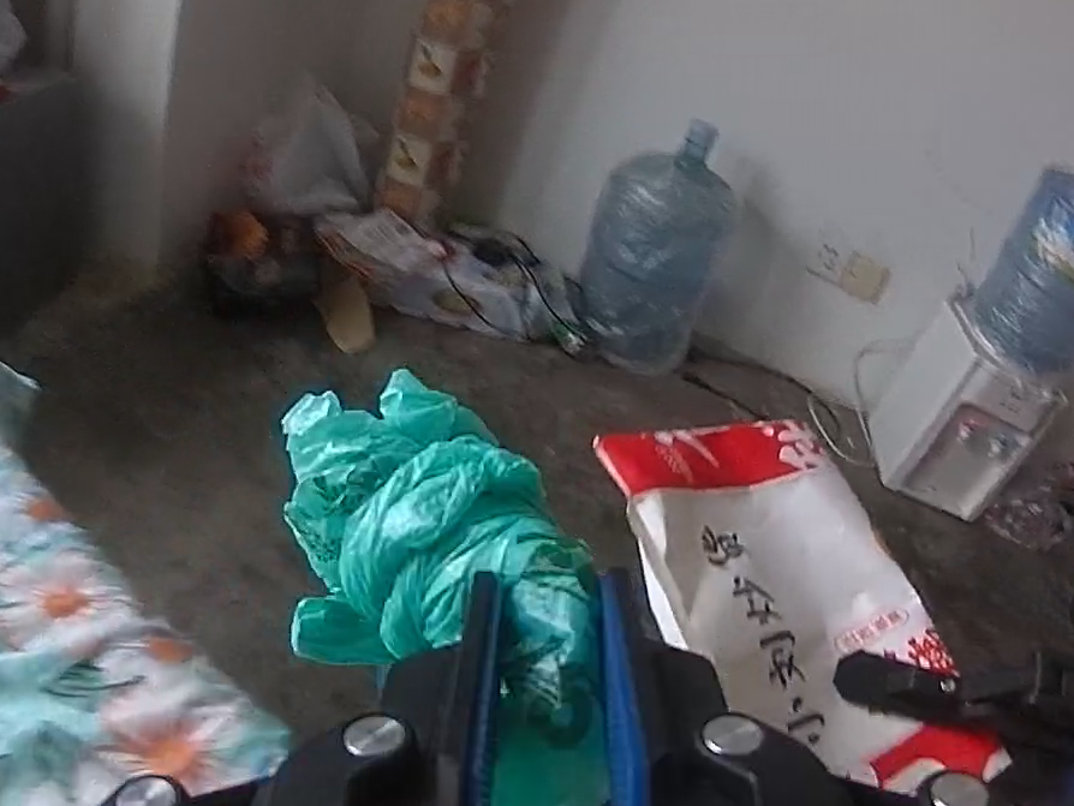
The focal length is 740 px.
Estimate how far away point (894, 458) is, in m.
1.48
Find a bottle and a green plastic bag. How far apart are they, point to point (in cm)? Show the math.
Bottle: pixel (661, 221), depth ≈ 132.4 cm
Green plastic bag: pixel (407, 499), depth ≈ 12.6 cm
Difference across the image ≈ 45.6 cm
Depth difference = 132.4 - 12.6 = 119.8 cm
Straight-line distance = sqrt(difference across the image^2 + depth difference^2) = sqrt(45.6^2 + 119.8^2) = 128.2 cm
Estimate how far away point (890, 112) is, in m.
1.31
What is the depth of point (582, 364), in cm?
145.4
